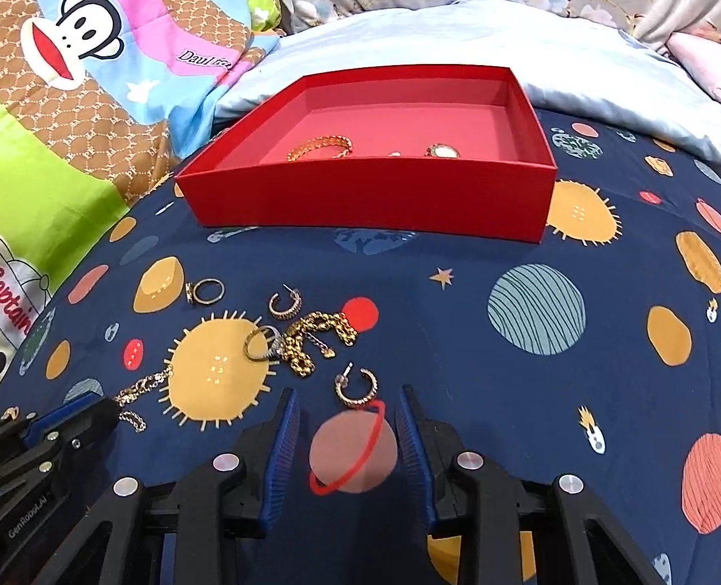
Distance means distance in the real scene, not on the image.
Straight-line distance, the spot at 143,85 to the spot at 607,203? 62.4 centimetres
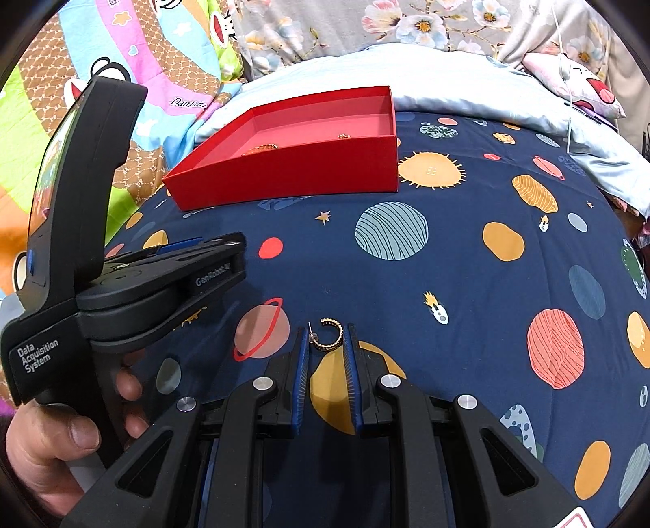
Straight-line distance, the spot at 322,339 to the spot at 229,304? 7.0 centimetres
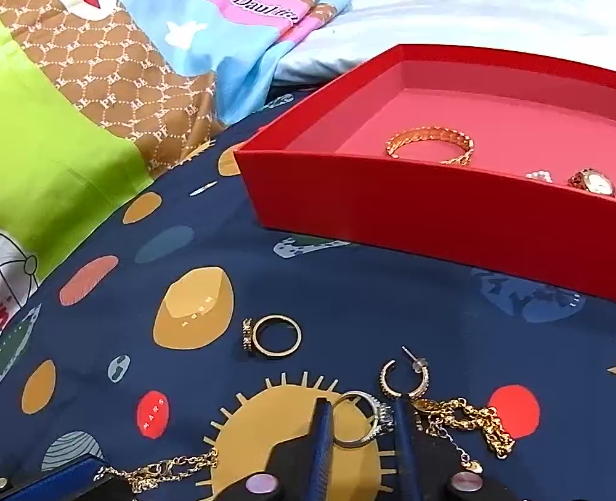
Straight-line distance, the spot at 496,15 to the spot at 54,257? 70.6 centimetres
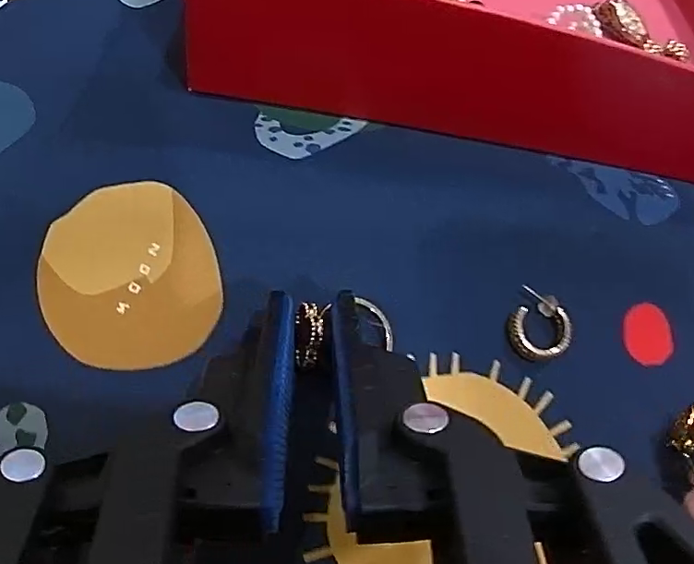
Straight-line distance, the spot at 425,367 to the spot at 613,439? 5.7 centimetres
